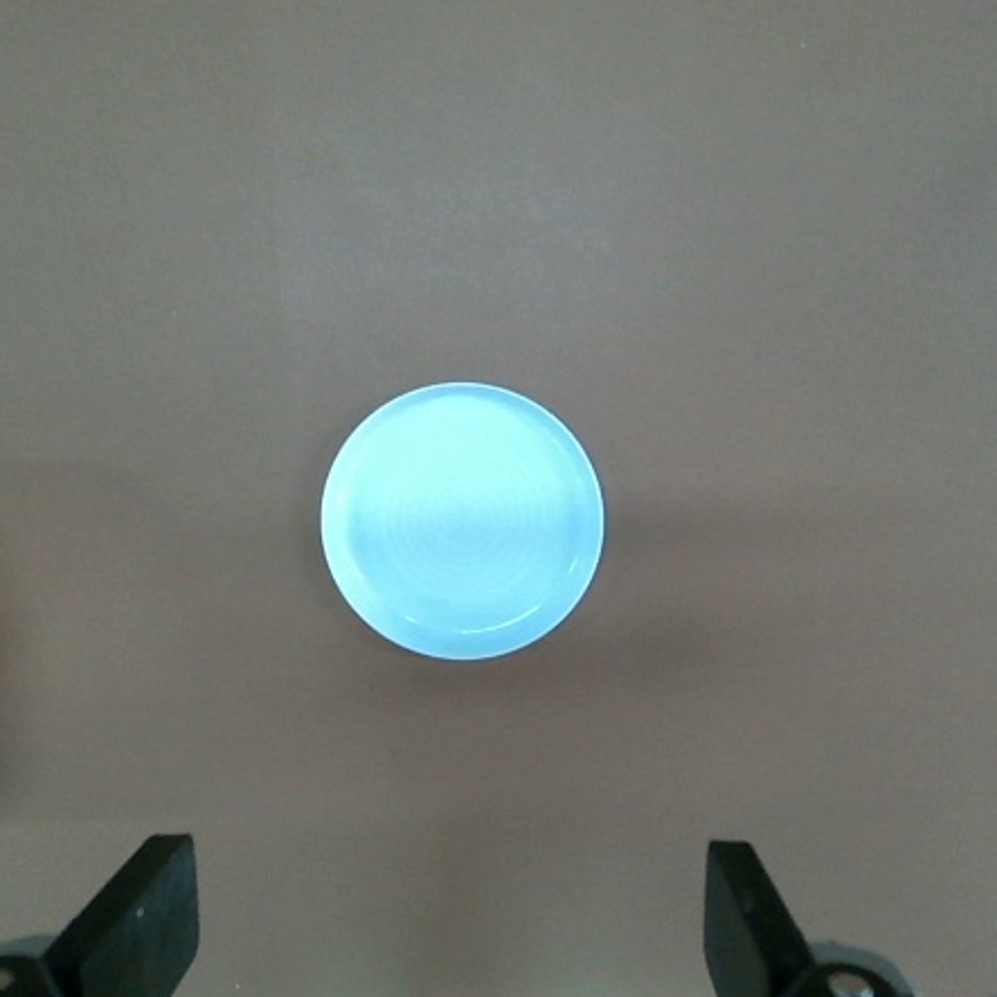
1. Looking at the blue plate, how wide is it?
18.5 cm
2. Work out how far the blue plate is from the camera's viewpoint.
58.5 cm
